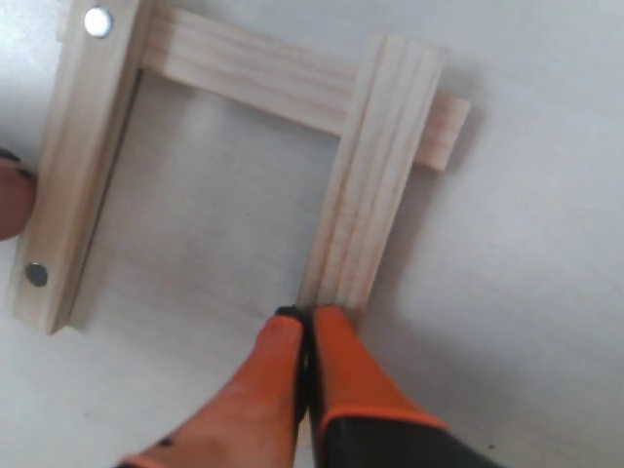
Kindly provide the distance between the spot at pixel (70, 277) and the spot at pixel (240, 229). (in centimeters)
5.2 cm

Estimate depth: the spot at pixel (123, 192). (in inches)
5.6 in

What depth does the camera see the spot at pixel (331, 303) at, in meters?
0.121 m

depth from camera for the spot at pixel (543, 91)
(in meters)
0.115 m

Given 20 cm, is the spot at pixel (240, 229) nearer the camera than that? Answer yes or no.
yes

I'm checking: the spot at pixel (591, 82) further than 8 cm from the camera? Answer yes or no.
yes

